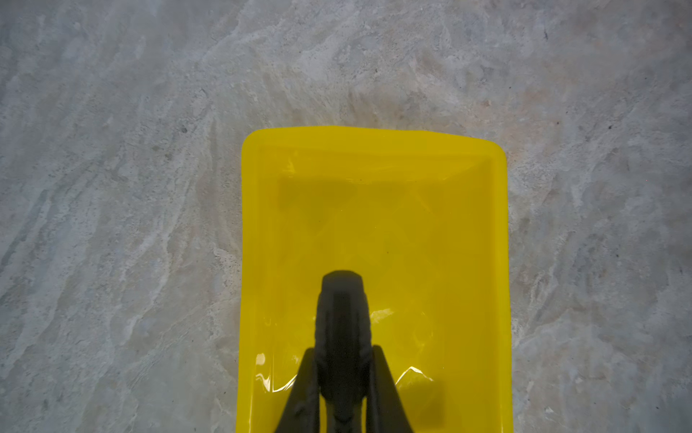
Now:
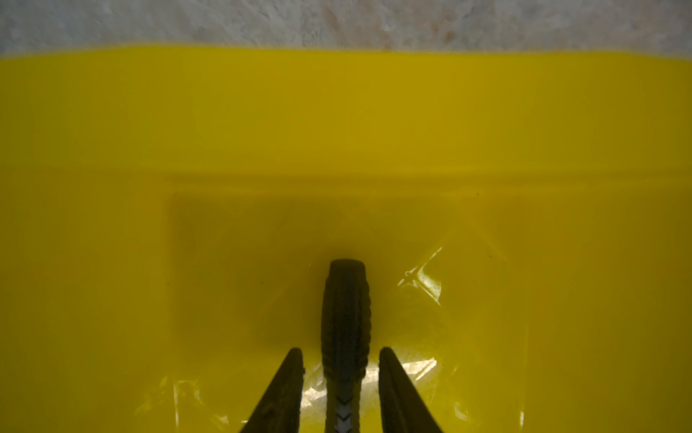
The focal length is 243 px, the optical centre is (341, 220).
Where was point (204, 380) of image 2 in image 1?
[288, 271]
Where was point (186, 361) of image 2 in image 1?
[280, 260]
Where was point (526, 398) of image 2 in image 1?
[445, 278]
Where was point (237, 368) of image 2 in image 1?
[305, 265]
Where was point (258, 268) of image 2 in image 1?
[318, 214]
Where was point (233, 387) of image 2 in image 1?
[302, 275]
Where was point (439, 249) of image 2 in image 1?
[401, 206]
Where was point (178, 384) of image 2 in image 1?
[276, 271]
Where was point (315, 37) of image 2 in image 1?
[346, 115]
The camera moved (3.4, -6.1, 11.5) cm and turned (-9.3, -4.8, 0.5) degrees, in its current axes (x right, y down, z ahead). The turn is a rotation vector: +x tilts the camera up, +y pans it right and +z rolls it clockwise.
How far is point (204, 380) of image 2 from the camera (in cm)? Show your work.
In image 1: (288, 271)
Lens distortion: small, but non-square pixels can throw off triangulation
Estimated depth ≈ 11.1 cm
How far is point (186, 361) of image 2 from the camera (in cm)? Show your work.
In image 1: (280, 260)
Lens distortion: small, but non-square pixels can throw off triangulation
Estimated depth ≈ 10.9 cm
